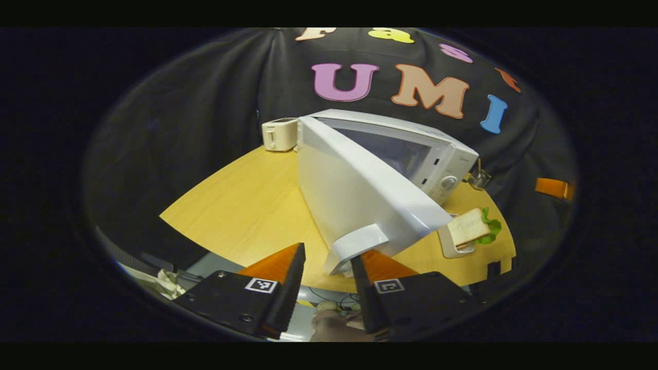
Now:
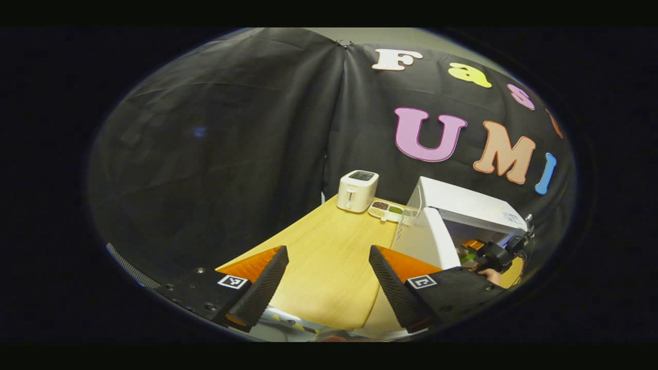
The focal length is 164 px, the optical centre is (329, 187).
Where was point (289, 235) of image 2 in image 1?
[219, 175]
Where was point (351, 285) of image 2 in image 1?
[262, 202]
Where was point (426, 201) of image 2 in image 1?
[310, 114]
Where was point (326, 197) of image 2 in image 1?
hidden
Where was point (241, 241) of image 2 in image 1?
hidden
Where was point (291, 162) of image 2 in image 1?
[221, 119]
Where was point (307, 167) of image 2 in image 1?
[238, 121]
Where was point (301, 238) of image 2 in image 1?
[228, 175]
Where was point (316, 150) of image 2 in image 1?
[244, 105]
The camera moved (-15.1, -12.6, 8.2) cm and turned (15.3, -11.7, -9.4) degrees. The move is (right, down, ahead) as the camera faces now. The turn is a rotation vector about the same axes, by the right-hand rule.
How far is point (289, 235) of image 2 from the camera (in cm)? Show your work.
Same point in image 1: (219, 175)
Lens distortion: too large to triangulate
Depth ~ 45.0 cm
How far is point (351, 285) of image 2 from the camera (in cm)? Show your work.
Same point in image 1: (262, 202)
Lens distortion: too large to triangulate
Depth ~ 30.7 cm
